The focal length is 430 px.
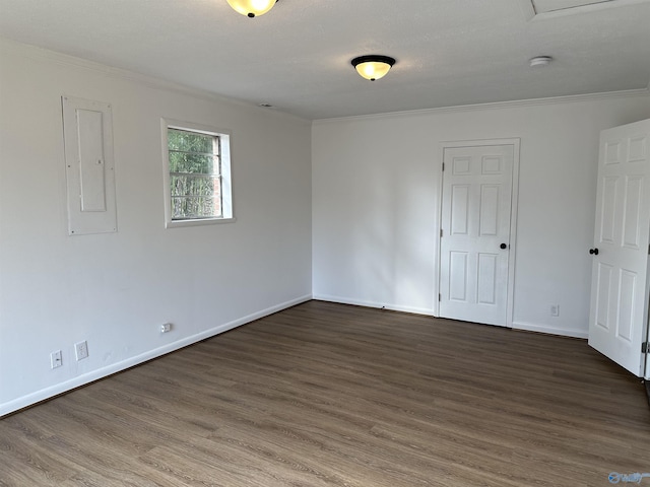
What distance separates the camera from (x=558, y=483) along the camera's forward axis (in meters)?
2.25

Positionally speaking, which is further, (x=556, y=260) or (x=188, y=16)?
(x=556, y=260)

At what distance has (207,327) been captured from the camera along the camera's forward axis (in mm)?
4582

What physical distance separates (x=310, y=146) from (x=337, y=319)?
2438 millimetres

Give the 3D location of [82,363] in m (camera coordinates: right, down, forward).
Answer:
(-1.91, 0.95, 3.40)

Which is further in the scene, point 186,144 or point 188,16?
point 186,144

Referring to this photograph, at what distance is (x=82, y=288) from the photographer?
3381mm

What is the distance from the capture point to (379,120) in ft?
18.1

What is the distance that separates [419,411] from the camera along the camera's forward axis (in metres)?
3.02

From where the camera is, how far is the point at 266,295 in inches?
213

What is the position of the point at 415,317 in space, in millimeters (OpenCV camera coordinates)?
(1137, 921, 5402)

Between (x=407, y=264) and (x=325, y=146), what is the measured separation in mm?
1979

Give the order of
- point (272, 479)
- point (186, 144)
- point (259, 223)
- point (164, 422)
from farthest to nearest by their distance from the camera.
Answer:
1. point (259, 223)
2. point (186, 144)
3. point (164, 422)
4. point (272, 479)

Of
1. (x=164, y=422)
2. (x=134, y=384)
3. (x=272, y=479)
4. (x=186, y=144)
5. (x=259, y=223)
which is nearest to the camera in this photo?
(x=272, y=479)

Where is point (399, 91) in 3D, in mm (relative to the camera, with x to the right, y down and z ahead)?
(739, -1504, 4277)

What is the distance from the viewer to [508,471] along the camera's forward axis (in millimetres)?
2350

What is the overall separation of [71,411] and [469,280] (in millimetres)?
4146

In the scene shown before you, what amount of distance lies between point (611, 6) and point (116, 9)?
2.71m

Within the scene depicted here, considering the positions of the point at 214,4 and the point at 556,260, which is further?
the point at 556,260

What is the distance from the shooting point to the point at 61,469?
2.38 meters

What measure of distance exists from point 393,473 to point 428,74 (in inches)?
120

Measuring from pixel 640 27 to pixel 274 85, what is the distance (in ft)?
9.15

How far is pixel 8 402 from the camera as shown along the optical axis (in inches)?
116
